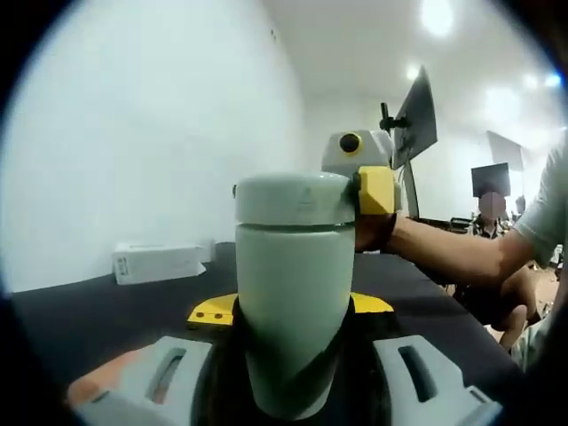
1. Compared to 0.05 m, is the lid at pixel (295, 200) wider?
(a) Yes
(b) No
b
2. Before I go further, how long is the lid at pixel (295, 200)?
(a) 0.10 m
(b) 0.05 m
b
